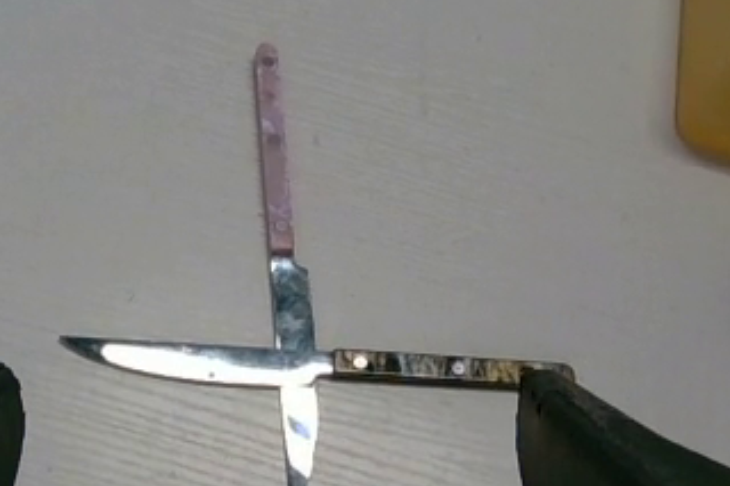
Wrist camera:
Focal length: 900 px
tool tip to the pink handle at [265, 60] = 34 centimeters
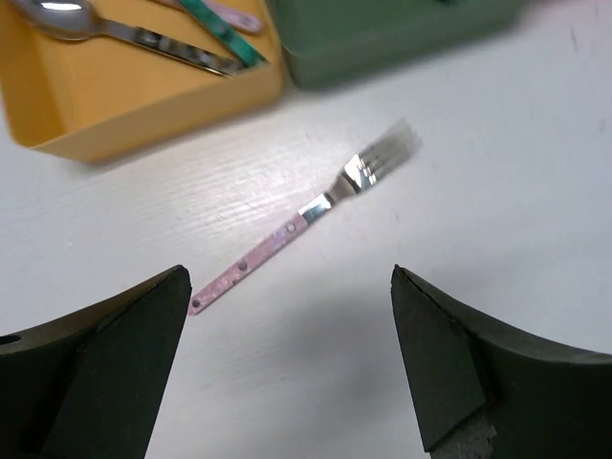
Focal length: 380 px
tool tip to the silver utensil at [67, 19] = 28 centimeters
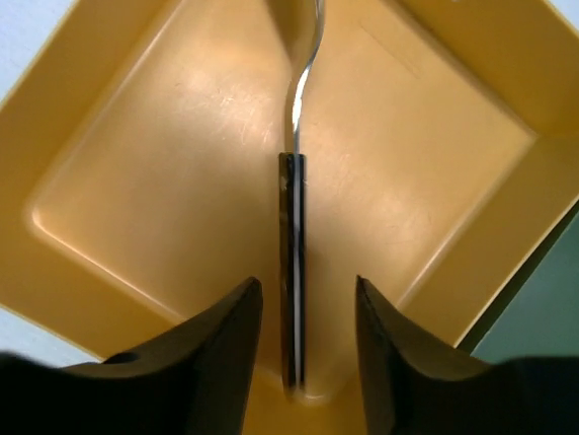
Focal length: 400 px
tool tip to the yellow bin at [464, 116] = 13 centimeters
